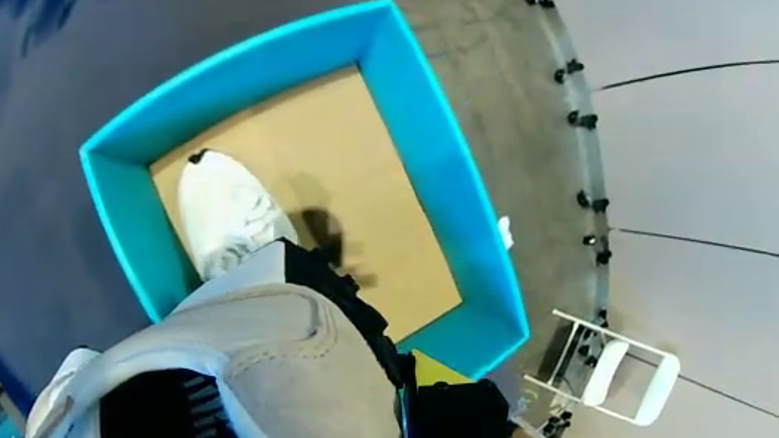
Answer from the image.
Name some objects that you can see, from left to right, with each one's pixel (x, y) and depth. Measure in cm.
1. white sneaker: [226, 215]; 25.4 cm
2. blue box: [490, 321]; 36.0 cm

